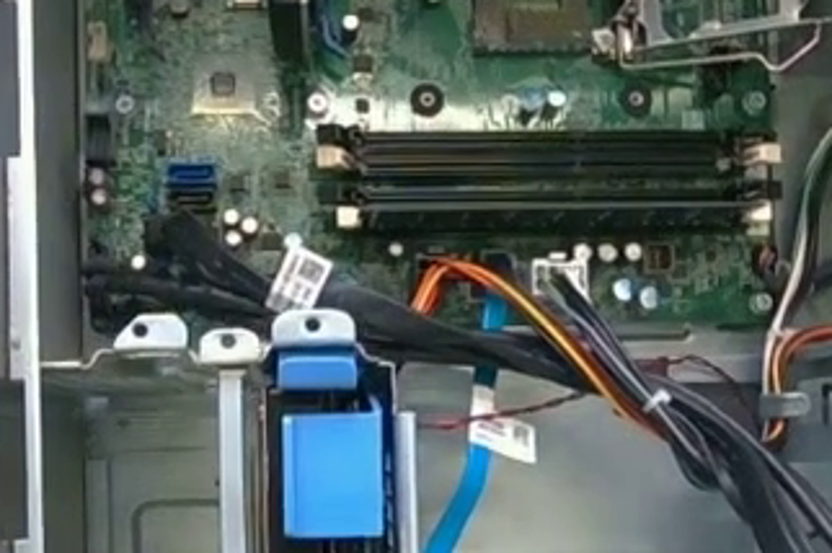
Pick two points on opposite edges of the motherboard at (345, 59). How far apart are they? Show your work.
Physical size ≈ 24.6 cm
Endpoints: (83, 59), (791, 59)
Apparent size = 791 − 83 = 708 px
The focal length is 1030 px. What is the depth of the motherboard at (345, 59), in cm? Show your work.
Depth = focal length × physical size / apparent size = 1030 × 24.6 / 708 = 35.8 cm
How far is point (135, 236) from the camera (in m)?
0.353
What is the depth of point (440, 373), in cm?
32.1
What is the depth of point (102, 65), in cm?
35.3
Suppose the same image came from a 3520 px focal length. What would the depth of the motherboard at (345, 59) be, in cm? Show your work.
Depth = focal length × physical size / apparent size = 3520 × 24.6 / 708 = 122.3 cm
